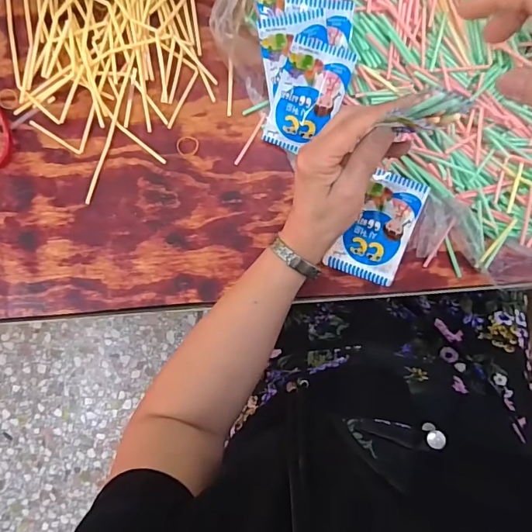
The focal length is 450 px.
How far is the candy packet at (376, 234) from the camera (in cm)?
46.4
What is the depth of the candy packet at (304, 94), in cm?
44.7
